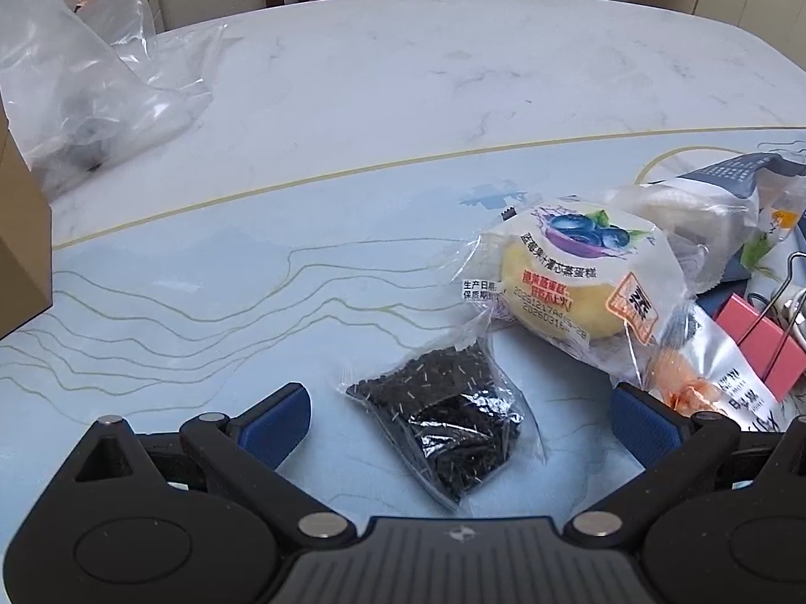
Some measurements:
**How far should the jaws open to grab the small dark packet in meters?**
That'd be about 0.043 m.

**How far from the camera would you say the small dark packet is in meters?**
That's 0.140 m.

